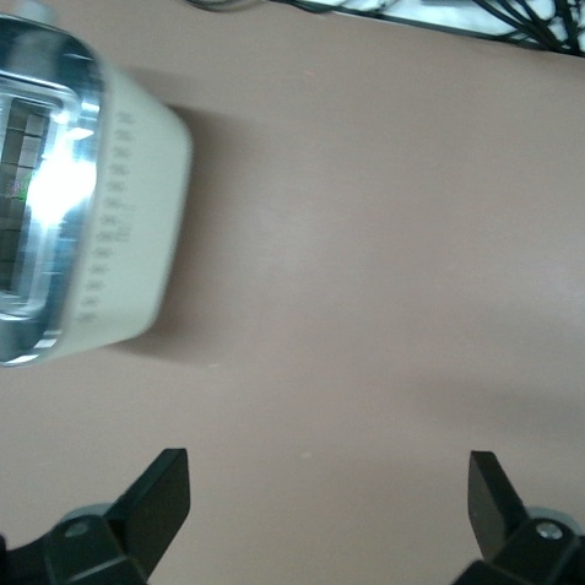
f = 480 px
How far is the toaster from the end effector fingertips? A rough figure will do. roughly 31 centimeters
